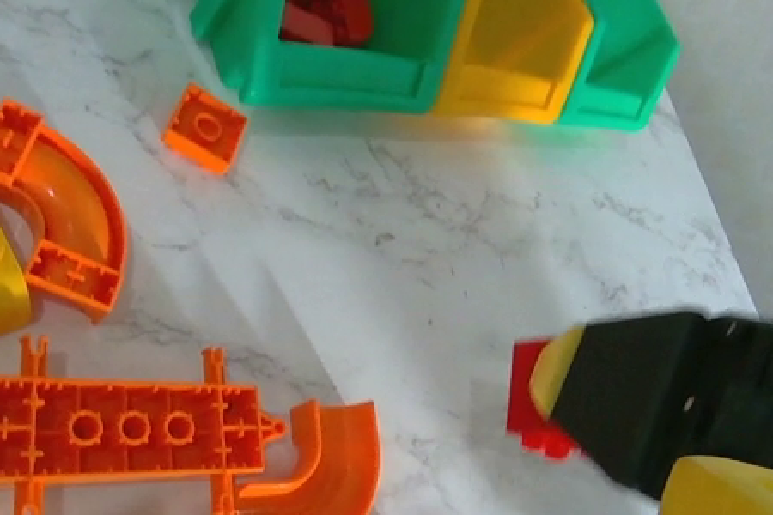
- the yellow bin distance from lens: 44.2 cm
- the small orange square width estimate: 3.2 cm
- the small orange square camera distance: 30.7 cm
